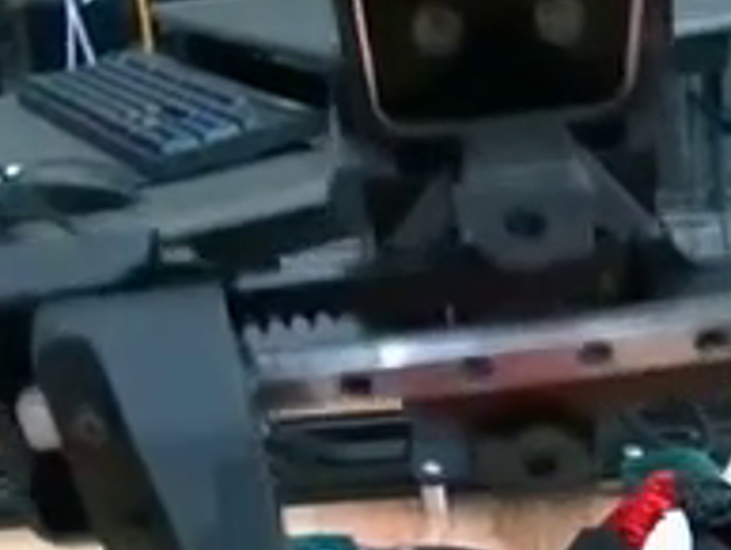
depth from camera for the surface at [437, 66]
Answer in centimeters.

It's roughly 20.3 cm from the lens.

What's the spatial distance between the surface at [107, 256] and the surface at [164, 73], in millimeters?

I'd say 1194 mm.

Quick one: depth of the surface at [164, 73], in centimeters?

137.1 cm or so.

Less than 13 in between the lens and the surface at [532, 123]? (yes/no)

Yes.

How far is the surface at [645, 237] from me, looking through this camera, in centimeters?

Looks like 21.0 cm.

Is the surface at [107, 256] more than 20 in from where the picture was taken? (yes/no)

No.

